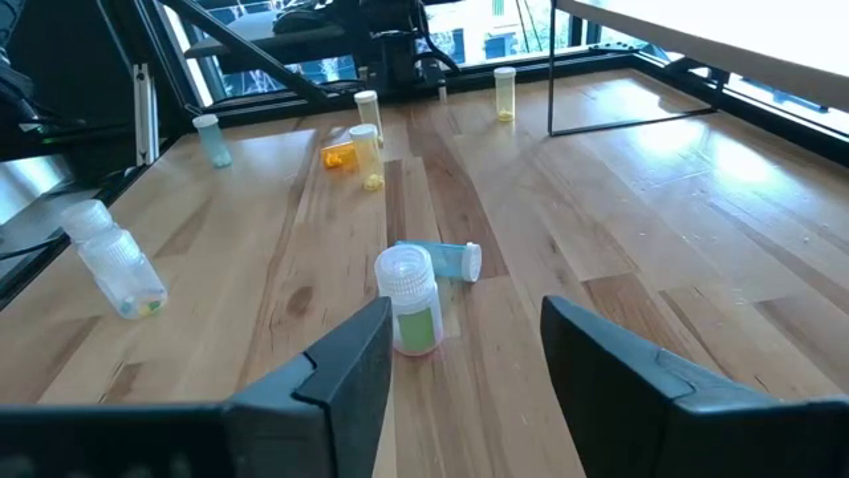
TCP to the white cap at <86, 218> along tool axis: 22.2 cm
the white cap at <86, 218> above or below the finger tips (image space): Above
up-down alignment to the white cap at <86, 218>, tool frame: Down: 4.5 cm
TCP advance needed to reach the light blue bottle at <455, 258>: 18.3 cm
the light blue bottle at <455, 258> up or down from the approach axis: Down
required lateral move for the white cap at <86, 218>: Left
